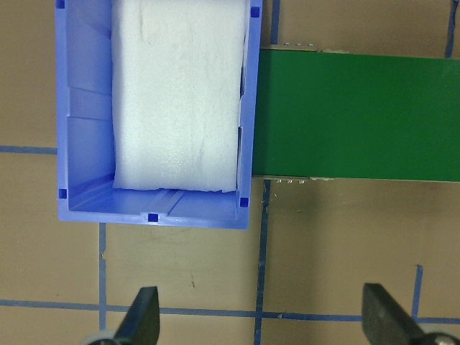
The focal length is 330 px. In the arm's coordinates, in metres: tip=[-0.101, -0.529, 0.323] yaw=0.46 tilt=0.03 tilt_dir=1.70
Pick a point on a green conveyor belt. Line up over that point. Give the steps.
Green conveyor belt: pixel (339, 115)
Going straight down, the gripper lands at: (243, 212)
Error right in the image ≈ 0.120 m
Error up in the image ≈ 0.103 m
Image right, in the arm's axes = (cos(yaw), sin(yaw)) = (cos(0.46), sin(0.46)) = (0.896, 0.444)
Image up, in the arm's axes = (-sin(yaw), cos(yaw)) = (-0.444, 0.896)
Move = error right × image right + error up × image up = 0.120 × (0.896, 0.444) + 0.103 × (-0.444, 0.896) = (0.062, 0.146) m
Target = tip + move = (-0.101, -0.529) + (0.062, 0.146) = (-0.039, -0.383) m
Length of the move = √(0.062² + 0.146²) = 0.159 m
Lined up already (within 0.02 m)? 0.159 ≥ 0.02, so no
